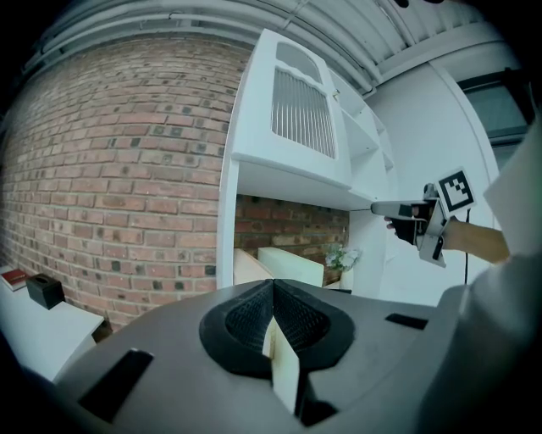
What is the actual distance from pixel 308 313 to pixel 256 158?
0.200 m

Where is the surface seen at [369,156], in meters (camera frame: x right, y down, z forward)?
(0.531, -0.327, 0.561)

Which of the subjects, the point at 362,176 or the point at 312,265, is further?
the point at 362,176

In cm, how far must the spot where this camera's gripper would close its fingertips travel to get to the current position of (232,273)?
10.4

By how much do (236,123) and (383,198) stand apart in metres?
0.694

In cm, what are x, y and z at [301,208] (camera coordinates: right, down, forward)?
(14.9, -4.2, 63.0)

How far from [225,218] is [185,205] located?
0.327 metres

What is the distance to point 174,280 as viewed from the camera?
0.372 meters

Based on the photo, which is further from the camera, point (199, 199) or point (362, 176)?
point (362, 176)

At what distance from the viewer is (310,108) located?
0.264 m

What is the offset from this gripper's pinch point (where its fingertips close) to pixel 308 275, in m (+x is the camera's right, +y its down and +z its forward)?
(0.061, 0.059, 0.115)

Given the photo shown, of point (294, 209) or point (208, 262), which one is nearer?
point (208, 262)

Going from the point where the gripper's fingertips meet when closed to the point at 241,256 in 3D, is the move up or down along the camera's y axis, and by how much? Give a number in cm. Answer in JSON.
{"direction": "down", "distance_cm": 4.8}

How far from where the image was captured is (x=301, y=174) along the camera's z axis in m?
0.240

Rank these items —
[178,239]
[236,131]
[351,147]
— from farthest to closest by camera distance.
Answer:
[351,147] > [178,239] > [236,131]

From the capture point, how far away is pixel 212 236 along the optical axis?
0.444 m

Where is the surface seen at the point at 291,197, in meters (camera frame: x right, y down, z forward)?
(0.071, -0.070, 0.455)

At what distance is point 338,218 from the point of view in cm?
76.7

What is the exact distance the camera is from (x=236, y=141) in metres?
0.174

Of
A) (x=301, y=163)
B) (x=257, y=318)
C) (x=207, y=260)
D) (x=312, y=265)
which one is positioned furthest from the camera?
(x=207, y=260)

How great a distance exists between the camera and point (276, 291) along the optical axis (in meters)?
0.098

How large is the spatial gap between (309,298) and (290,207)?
0.539 metres

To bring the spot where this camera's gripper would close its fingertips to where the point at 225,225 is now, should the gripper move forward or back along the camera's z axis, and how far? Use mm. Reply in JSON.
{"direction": "forward", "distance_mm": 72}

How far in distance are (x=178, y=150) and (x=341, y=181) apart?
55.4cm

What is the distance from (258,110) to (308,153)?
12.4 cm

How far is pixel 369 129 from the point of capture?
543 mm

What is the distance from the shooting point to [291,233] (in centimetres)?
59.9
